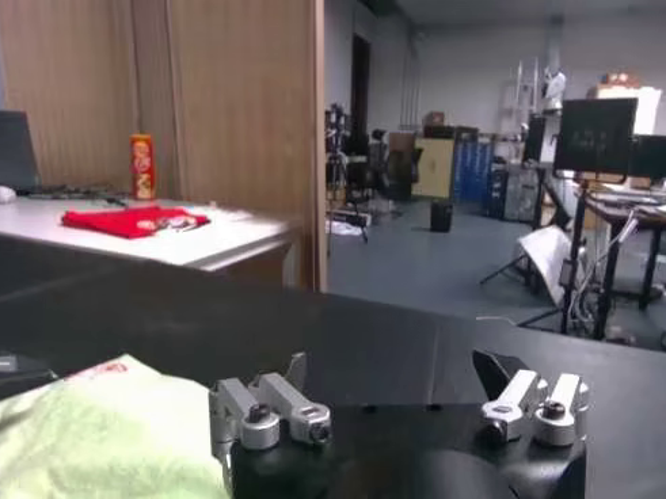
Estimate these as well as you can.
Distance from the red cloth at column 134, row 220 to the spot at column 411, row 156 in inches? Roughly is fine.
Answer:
270
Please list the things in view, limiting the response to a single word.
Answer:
Grippers
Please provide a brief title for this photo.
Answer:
Robot Grippers in a Laboratory
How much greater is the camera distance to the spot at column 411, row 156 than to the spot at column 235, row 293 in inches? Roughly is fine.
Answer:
269
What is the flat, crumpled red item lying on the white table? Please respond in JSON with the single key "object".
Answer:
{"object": "cloth"}
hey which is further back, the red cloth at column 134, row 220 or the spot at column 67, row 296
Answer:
red cloth at column 134, row 220
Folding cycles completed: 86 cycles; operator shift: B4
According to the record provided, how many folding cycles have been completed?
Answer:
86 cycles
